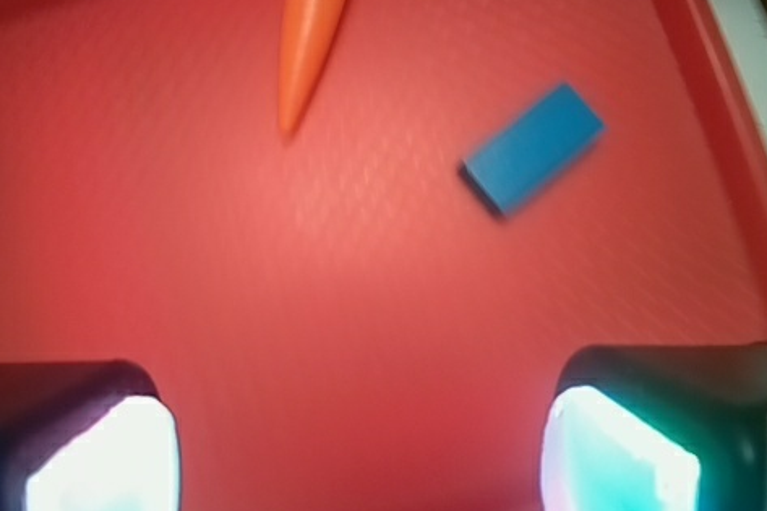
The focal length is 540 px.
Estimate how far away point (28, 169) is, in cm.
26.5
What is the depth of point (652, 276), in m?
0.247
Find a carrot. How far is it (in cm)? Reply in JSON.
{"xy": [312, 8], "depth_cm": 25.5}
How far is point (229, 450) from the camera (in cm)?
24.2
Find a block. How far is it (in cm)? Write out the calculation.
Location: (532, 148)
Endpoints: (480, 194), (586, 104)
Span in the image = √((586 - 480)² + (194 - 104)²) = 139 px
Real span ≈ 6.6 cm
Distance = focal length × real span / span in the image = 540 × 6.6 / 139 = 25.6 cm
